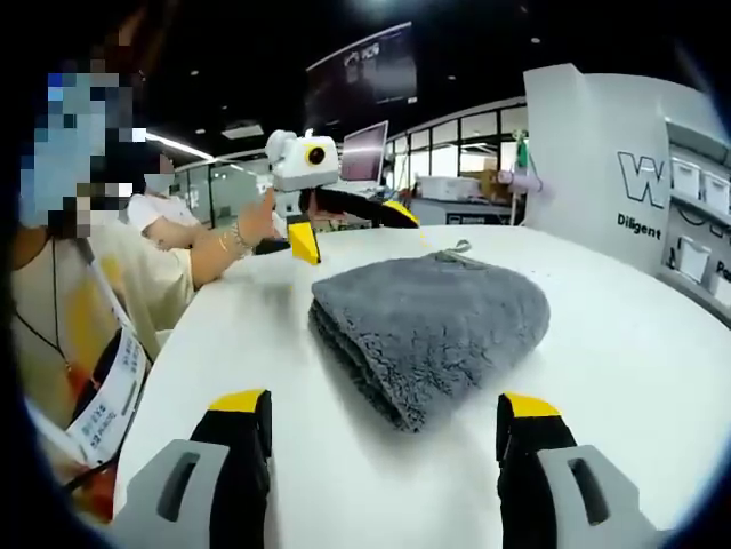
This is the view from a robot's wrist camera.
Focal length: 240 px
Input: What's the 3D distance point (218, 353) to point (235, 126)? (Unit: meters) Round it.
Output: 5.68m
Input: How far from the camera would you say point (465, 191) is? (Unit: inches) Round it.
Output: 91in
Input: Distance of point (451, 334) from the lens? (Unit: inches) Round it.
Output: 5in
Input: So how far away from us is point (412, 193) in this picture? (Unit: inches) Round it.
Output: 102in
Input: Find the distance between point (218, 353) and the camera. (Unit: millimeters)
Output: 190mm
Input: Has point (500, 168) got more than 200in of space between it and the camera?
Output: No
